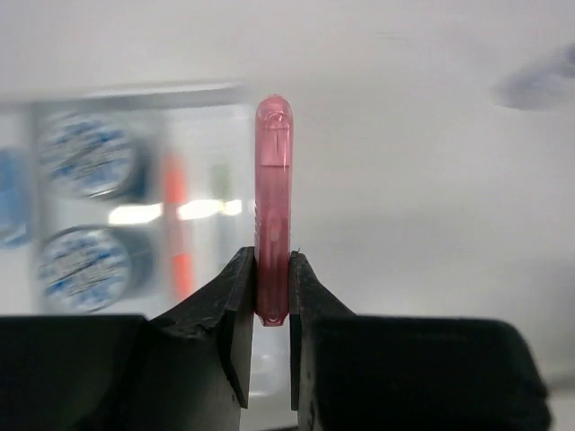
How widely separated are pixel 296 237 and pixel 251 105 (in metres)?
0.133

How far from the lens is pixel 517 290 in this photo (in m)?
0.365

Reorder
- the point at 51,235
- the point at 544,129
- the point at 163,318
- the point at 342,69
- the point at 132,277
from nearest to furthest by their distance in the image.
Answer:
the point at 163,318 < the point at 132,277 < the point at 51,235 < the point at 342,69 < the point at 544,129

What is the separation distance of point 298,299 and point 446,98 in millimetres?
342

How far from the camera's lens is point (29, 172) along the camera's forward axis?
1.015 feet

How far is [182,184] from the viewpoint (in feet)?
1.065

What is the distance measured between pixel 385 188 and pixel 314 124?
0.311 ft

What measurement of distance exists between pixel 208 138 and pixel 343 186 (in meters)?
0.136

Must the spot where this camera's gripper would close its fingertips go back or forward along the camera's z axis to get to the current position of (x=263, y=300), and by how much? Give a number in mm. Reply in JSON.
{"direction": "back", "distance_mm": 25}

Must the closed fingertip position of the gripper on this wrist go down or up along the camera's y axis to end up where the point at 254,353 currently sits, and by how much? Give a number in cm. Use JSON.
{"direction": "down", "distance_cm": 11.1}

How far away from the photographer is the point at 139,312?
32.1cm

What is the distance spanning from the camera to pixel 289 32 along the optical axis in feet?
1.116

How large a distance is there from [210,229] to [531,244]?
1.085 ft

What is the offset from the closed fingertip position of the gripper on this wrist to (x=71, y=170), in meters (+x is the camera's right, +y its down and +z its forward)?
(-0.148, -0.051, 0.100)

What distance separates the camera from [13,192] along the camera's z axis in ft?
1.006

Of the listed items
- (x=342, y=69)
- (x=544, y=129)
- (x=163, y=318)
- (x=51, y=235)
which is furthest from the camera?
(x=544, y=129)

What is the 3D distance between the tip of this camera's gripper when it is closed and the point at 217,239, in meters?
0.188

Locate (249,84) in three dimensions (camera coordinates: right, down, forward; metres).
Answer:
(-0.036, -0.128, 0.336)

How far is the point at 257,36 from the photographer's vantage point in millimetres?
337

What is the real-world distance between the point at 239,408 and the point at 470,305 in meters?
0.335

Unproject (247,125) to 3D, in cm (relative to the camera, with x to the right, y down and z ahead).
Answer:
(-3.8, -8.8, 33.2)

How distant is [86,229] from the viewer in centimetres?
25.0

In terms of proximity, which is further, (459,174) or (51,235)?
(459,174)

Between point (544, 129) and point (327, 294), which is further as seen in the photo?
point (544, 129)

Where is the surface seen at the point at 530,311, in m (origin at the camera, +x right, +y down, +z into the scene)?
(0.256, 0.097, 0.367)

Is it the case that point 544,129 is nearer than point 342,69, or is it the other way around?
point 342,69

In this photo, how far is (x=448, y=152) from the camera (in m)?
0.358
